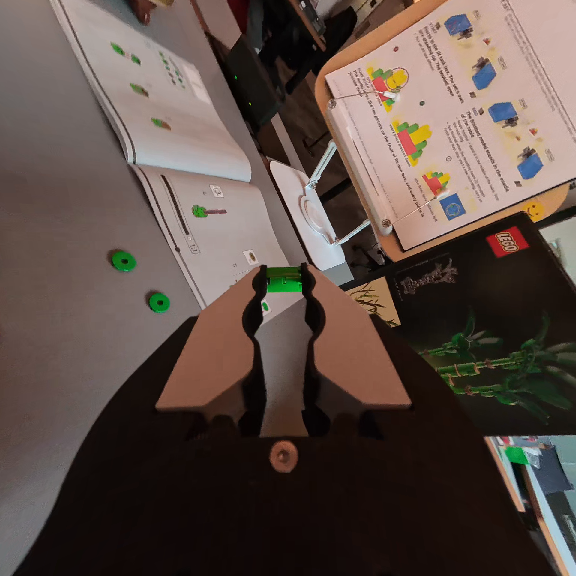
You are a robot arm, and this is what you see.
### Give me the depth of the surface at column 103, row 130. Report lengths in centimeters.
Around 21.4 cm

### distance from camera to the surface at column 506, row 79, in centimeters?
Around 31.1 cm

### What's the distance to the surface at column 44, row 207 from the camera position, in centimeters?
Around 16.1 cm

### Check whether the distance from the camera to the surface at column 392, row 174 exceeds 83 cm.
Nope

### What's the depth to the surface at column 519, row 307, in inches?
Around 8.8 in

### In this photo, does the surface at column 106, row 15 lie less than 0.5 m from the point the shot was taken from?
Yep

